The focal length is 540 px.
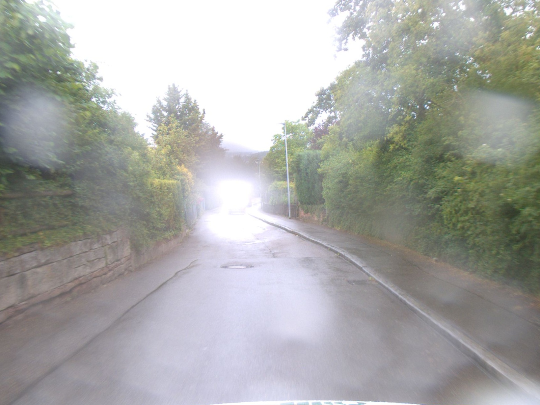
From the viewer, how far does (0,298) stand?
6.34 m

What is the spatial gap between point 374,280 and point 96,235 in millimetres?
5042

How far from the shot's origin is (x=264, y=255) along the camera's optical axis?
50.6 feet

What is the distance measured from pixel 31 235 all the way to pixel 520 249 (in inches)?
262

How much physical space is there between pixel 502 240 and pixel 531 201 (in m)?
1.44

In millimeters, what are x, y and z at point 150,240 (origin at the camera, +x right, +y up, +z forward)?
(-2792, -843, 12894)

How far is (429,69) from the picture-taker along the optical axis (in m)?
13.1

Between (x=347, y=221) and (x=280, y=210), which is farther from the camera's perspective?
(x=280, y=210)

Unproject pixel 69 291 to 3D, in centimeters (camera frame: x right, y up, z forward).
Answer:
(-299, -127, 830)

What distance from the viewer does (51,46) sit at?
246 inches

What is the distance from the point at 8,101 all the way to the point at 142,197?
19.3ft

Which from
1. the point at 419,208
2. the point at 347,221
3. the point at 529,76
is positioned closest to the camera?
the point at 529,76

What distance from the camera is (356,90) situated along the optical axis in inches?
531

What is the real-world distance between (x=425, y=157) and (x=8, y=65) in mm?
7721

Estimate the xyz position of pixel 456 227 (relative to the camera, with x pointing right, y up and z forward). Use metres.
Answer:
(3.49, -0.45, 10.05)

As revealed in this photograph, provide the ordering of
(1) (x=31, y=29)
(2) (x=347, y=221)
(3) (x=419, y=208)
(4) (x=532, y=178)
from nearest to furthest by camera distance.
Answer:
1. (1) (x=31, y=29)
2. (4) (x=532, y=178)
3. (3) (x=419, y=208)
4. (2) (x=347, y=221)

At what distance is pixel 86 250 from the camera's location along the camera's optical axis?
30.0 feet

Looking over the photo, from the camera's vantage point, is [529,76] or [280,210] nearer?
[529,76]

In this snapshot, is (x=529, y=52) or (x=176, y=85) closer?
(x=529, y=52)

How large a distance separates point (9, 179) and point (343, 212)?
1701 centimetres

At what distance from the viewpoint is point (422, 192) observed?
1159 centimetres

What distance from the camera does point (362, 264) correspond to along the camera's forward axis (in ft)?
38.5

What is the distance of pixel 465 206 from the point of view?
9.12m
